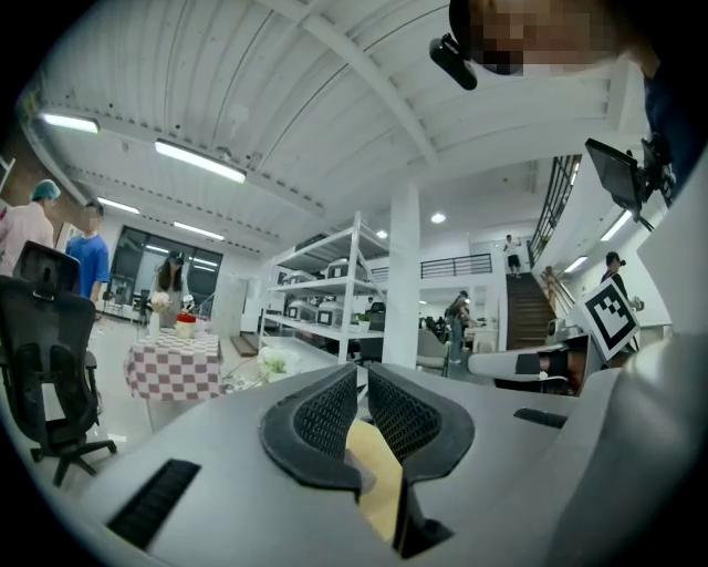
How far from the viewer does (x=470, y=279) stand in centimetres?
620.1

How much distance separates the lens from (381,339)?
5.968 feet

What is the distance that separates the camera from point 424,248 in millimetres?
7688

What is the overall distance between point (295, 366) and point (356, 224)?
114.8 centimetres

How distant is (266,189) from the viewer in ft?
6.679

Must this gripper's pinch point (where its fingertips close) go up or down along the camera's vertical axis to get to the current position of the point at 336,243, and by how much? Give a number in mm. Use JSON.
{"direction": "up", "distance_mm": 449}

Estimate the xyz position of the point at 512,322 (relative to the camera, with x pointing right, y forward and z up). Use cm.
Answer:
(249.2, 211.5, -66.8)

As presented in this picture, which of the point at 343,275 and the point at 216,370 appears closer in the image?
the point at 216,370

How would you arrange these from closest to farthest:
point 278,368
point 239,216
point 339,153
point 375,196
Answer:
point 278,368 → point 339,153 → point 375,196 → point 239,216

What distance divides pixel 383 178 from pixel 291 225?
2314mm

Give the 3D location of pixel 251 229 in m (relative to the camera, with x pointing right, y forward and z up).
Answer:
(-2.637, 3.584, 1.276)

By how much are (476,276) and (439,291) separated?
68.18 inches

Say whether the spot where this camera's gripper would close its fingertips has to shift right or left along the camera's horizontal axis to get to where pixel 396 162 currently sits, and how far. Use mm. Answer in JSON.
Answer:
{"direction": "right", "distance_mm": 435}

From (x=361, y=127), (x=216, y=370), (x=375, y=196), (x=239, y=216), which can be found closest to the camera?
(x=216, y=370)

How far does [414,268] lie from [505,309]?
216.9cm

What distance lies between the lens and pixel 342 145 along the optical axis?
61.28 inches

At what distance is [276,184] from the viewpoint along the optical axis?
7.033 feet

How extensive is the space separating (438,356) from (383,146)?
2322 mm

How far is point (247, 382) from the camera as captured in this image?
1150 millimetres

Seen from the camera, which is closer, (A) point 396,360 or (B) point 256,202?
(A) point 396,360

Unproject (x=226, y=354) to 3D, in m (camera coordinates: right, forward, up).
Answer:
(-2.819, 2.823, -1.550)

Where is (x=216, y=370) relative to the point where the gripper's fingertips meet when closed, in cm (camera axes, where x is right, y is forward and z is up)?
(-97.4, 73.5, -54.6)

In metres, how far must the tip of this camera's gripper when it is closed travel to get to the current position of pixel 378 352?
1.867

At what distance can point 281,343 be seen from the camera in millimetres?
2270

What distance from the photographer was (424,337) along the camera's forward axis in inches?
61.94

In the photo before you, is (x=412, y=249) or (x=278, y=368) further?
(x=412, y=249)

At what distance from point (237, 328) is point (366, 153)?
5407 mm
